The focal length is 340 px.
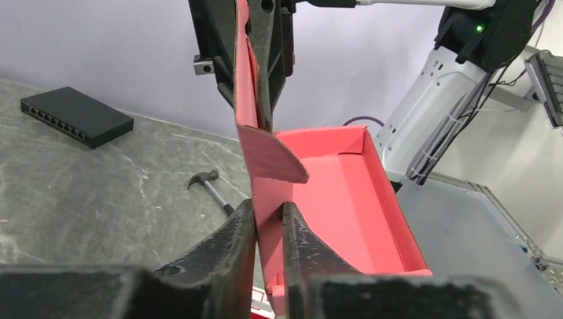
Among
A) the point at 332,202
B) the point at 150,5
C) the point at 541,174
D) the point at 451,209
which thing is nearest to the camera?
the point at 332,202

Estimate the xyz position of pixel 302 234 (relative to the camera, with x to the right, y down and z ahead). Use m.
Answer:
(0.006, 0.022, 0.101)

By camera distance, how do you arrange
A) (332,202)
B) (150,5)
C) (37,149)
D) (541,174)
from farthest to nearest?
(541,174), (150,5), (37,149), (332,202)

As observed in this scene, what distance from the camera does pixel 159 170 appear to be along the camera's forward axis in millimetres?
598

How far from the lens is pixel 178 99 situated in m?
0.77

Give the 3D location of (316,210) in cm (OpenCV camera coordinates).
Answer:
(2.4, 3.4, 22.8)

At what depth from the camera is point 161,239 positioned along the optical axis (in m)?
0.48

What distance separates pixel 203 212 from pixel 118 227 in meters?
0.13

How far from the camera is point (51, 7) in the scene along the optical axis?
2.161 feet

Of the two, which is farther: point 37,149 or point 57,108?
point 57,108

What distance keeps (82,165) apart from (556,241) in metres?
1.75

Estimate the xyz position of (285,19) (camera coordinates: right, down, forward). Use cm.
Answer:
(0.3, -10.4, 25.3)

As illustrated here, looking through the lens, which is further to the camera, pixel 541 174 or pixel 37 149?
pixel 541 174

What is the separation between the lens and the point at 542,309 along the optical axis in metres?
0.62

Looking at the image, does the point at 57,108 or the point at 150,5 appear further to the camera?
the point at 150,5

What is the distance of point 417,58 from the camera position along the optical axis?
740mm

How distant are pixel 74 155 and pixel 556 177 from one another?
4.929 feet

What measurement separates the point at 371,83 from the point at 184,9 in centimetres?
42.3

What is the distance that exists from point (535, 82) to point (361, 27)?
13.58 inches

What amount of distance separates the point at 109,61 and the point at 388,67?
23.55 inches

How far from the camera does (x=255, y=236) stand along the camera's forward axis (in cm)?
12.6

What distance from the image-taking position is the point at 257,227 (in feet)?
0.42

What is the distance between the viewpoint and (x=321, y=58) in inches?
28.82
